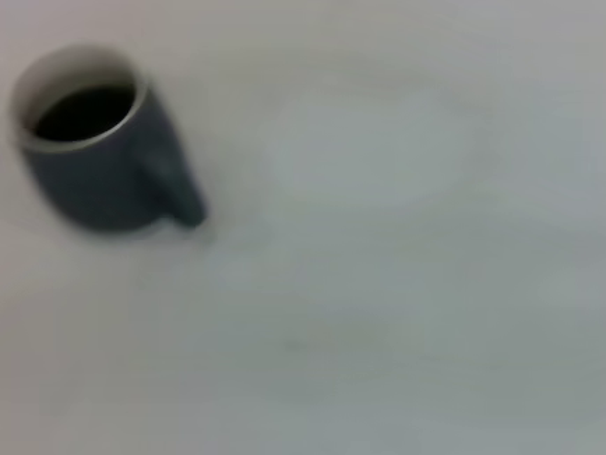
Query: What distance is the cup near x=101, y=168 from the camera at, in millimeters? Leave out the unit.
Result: 495
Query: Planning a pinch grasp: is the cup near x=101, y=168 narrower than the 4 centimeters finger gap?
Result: no
